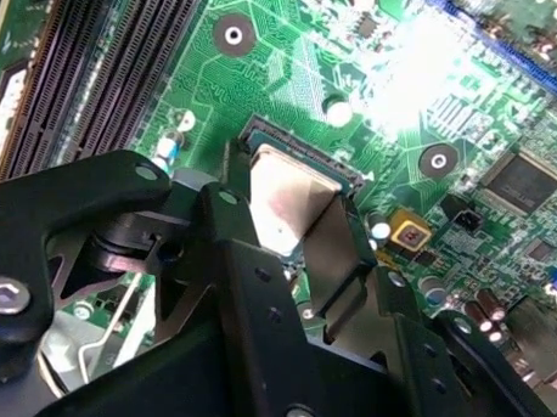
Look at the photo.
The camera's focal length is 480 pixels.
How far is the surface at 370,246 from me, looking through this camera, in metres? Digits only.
0.139
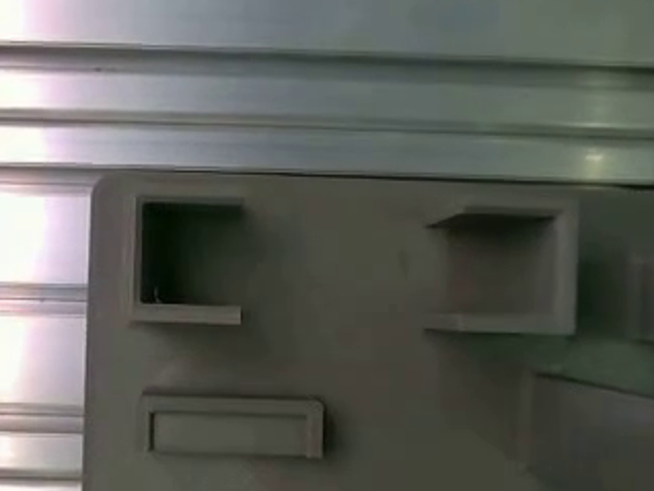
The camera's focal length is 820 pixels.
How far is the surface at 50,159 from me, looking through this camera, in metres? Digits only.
0.262
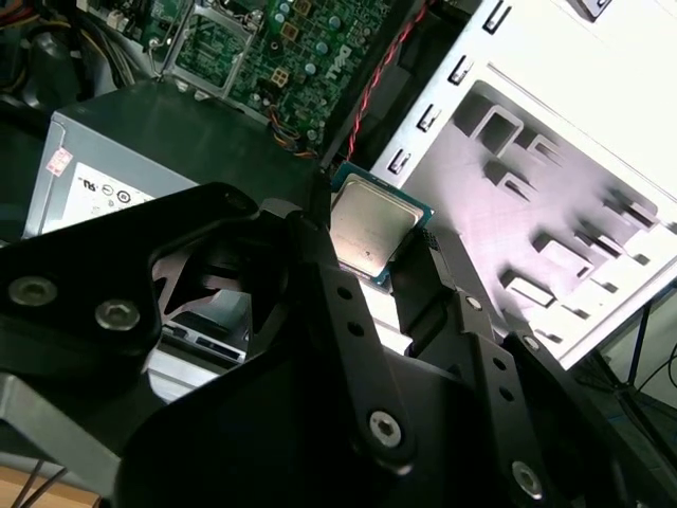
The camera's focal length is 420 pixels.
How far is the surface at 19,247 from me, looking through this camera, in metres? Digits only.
0.070
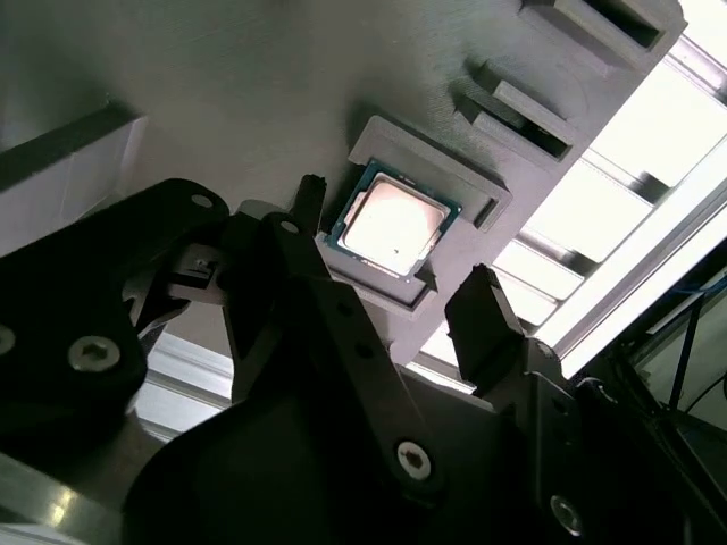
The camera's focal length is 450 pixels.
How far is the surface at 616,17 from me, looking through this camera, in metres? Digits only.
0.124
